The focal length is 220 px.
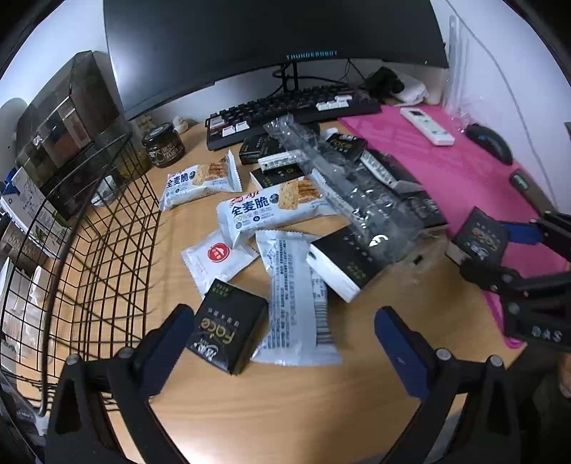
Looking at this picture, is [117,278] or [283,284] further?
[117,278]

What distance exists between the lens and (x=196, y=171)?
0.805 ft

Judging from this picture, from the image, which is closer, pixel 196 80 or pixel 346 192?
pixel 346 192

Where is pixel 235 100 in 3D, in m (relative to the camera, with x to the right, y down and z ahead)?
(-0.106, -0.318, 0.407)

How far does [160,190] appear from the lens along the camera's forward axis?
0.980 ft

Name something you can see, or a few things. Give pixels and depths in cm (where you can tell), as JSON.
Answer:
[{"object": "keyboard", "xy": [285, 110]}, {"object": "white packet", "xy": [296, 296], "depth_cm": 14.2}, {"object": "black wire basket", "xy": [89, 250]}, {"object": "crumpled clear wrapper", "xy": [342, 182]}, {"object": "dark jar", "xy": [162, 144], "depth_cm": 30.2}, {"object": "monitor", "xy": [271, 43]}]

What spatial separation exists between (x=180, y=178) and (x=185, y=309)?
0.211 meters

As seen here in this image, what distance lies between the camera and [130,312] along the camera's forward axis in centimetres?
18.5

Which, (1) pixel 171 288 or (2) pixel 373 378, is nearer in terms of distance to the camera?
(2) pixel 373 378

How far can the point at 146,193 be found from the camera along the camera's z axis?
0.989 ft

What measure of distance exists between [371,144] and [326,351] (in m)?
0.272

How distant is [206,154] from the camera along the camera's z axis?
33.1cm

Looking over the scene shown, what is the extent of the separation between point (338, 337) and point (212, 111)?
0.502m

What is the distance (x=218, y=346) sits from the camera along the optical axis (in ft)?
0.450

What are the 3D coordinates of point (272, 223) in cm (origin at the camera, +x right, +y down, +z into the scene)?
(-1.0, -1.7, 19.5)

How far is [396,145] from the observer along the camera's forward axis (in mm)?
264

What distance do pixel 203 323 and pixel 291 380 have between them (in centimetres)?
7.7

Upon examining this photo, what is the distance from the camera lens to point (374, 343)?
14.1 centimetres
